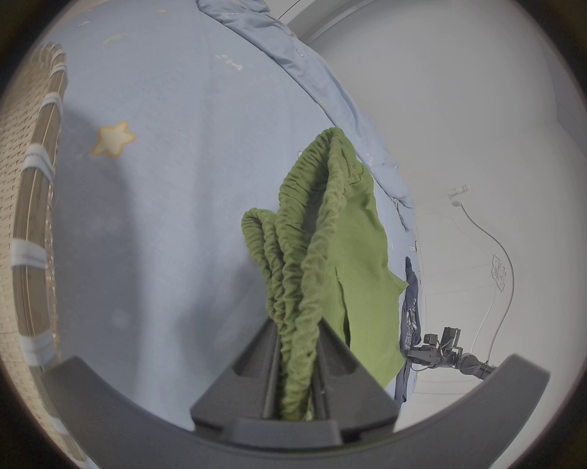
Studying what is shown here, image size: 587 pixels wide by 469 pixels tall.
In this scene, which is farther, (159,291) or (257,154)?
(257,154)

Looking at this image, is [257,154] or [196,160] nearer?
[196,160]

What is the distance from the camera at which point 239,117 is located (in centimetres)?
15.6

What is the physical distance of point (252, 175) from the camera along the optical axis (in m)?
0.15

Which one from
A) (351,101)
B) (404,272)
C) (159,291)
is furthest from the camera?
(404,272)

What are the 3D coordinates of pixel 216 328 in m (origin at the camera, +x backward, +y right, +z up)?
(-0.097, -0.056, -0.068)

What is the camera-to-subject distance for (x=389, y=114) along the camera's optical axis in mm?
1019

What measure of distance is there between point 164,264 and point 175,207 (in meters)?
0.04

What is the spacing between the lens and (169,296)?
0.08 m

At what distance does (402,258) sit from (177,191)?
727 millimetres

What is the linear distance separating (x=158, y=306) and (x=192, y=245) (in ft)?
0.15

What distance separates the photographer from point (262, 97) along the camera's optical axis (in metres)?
0.19

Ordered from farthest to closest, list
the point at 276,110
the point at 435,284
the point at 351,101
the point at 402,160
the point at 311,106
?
1. the point at 402,160
2. the point at 435,284
3. the point at 351,101
4. the point at 311,106
5. the point at 276,110

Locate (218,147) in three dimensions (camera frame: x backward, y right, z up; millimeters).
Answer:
(-129, -72, 82)

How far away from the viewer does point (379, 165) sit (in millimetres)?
509

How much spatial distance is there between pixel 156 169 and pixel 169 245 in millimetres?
58

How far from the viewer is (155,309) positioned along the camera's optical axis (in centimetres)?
7.3

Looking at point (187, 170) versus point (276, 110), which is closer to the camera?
point (187, 170)

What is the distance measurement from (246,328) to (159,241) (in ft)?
0.30

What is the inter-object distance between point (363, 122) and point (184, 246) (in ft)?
1.97

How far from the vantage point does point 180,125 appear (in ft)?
0.35

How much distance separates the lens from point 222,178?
0.419 feet

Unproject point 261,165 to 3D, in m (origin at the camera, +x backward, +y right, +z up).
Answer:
(-0.163, -0.035, 0.076)
